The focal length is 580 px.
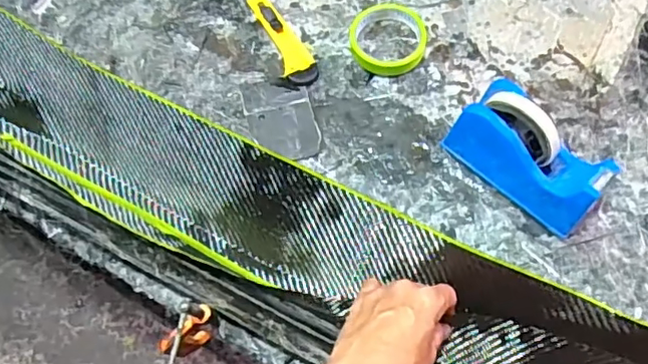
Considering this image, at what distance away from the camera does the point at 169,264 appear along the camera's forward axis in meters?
0.544

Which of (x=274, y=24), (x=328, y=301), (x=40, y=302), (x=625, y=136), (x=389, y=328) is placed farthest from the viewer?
(x=40, y=302)

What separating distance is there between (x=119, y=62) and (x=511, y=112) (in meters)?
0.450

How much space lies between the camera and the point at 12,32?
57.4 centimetres

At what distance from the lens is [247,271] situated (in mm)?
546

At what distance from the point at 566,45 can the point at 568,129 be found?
0.383ft

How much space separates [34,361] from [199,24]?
0.965 metres

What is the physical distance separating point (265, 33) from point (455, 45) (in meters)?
0.233

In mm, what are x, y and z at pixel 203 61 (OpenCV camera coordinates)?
(-145, -145, 696)

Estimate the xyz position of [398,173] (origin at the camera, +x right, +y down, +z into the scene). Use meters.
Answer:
(0.082, -0.009, 0.628)

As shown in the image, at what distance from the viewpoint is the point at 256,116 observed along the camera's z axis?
658 mm

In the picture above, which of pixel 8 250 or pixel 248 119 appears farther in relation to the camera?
pixel 8 250

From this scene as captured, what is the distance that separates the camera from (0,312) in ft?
4.392

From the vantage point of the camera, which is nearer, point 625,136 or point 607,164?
point 607,164

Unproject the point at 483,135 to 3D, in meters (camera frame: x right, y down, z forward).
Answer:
(0.160, -0.046, 0.572)

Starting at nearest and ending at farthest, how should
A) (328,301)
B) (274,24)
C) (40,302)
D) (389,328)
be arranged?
(389,328) < (328,301) < (274,24) < (40,302)

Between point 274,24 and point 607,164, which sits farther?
point 274,24

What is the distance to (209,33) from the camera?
2.343ft

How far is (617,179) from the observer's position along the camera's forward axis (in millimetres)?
616

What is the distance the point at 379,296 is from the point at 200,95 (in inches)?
13.77

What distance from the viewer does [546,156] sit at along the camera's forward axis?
0.548 metres

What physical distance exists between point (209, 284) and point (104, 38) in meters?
0.355

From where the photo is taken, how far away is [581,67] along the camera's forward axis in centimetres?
66.9
